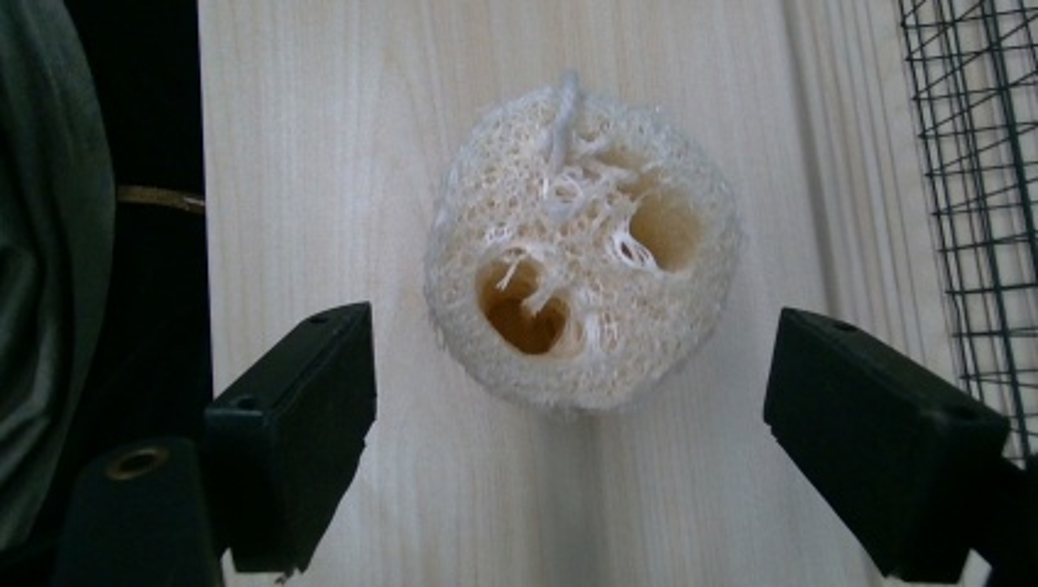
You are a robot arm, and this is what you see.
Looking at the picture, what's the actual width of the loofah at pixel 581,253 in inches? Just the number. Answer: 2.2
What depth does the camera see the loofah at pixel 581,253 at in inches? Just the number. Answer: 4.0
